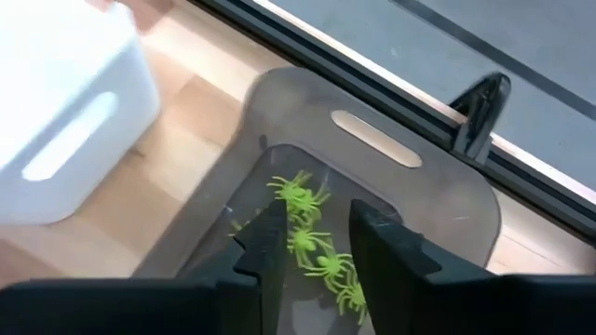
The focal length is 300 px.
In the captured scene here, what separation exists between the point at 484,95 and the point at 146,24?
272 millimetres

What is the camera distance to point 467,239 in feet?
0.70

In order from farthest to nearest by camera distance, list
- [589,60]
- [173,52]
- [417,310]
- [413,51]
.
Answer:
[589,60], [413,51], [173,52], [417,310]

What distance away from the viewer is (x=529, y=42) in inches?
50.46

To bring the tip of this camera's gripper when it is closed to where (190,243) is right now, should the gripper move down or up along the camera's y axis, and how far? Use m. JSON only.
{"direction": "down", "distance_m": 0.034}

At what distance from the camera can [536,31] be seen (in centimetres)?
132.5

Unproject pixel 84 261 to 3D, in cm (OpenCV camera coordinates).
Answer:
(-13.8, 6.2, 19.4)

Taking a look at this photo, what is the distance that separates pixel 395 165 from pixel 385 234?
161mm

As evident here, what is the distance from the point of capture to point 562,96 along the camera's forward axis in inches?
46.99

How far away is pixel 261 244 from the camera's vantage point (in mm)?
72

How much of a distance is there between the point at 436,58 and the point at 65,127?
48.76 inches

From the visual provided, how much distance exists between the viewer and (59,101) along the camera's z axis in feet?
0.45

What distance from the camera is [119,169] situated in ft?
0.70

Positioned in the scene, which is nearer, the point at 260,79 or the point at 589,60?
the point at 260,79

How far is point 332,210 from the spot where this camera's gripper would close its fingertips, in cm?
10.6

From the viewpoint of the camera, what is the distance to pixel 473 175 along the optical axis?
228mm

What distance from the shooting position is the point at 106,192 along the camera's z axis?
0.21 m

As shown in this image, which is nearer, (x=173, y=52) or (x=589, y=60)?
(x=173, y=52)

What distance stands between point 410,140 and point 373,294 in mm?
172

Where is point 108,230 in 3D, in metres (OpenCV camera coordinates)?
(-0.126, 0.043, 0.201)

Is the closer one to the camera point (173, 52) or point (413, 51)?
point (173, 52)

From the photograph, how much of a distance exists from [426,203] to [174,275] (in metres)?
0.18

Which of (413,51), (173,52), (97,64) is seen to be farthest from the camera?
(413,51)

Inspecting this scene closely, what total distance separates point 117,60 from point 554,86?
1.54 metres

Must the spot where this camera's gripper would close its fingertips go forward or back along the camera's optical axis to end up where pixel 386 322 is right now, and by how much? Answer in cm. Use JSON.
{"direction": "back", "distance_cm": 3.3}

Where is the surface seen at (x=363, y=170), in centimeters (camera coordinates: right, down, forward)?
(5.0, 0.3, 22.5)

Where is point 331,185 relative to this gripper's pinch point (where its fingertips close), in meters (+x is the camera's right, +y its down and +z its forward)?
(0.015, -0.004, 0.110)
